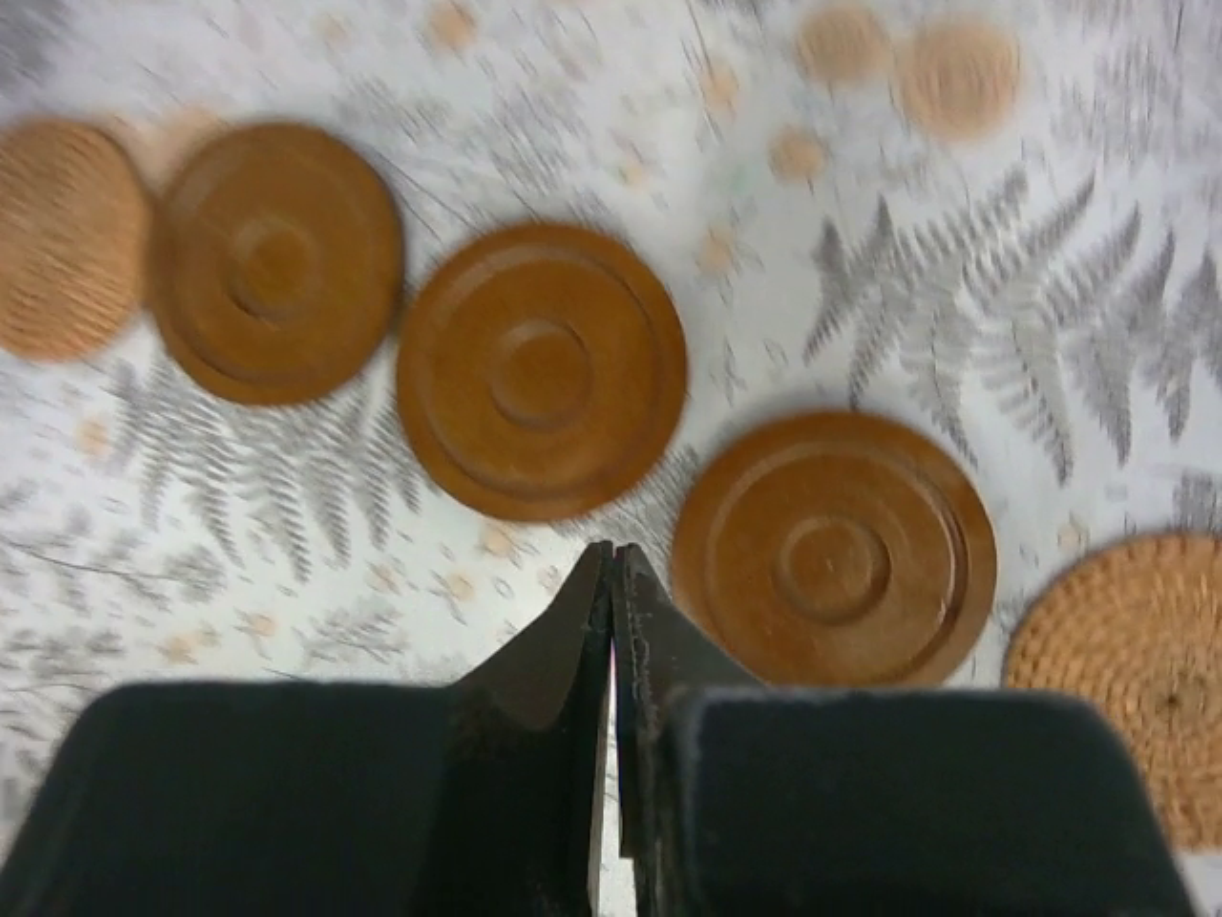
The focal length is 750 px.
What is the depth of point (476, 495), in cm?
27.5
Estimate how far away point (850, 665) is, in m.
0.26
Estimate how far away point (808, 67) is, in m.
0.26
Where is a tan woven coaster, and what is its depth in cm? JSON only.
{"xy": [73, 214], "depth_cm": 30.1}
